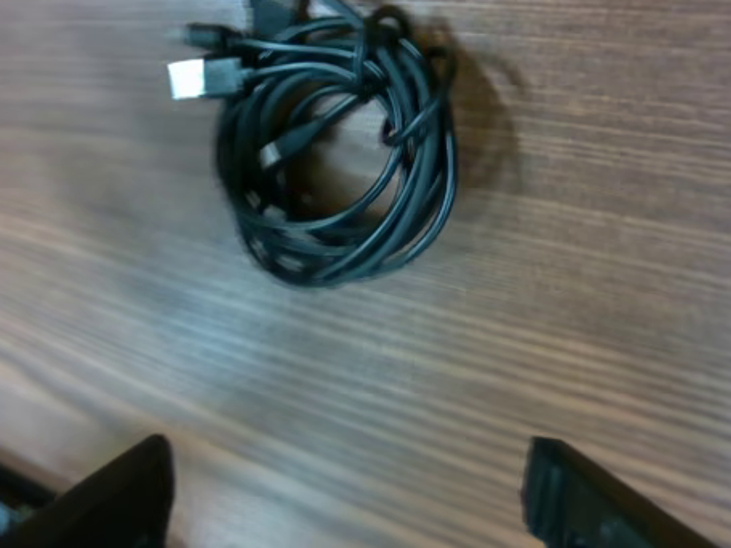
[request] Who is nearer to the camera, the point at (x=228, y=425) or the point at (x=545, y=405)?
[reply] point at (x=545, y=405)
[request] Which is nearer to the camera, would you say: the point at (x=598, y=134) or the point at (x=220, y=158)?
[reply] point at (x=598, y=134)
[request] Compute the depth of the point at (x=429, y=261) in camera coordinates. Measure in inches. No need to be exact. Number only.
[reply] 8
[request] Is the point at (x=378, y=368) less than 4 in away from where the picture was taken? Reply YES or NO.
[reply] NO.
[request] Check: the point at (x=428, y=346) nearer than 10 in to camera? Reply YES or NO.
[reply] YES.
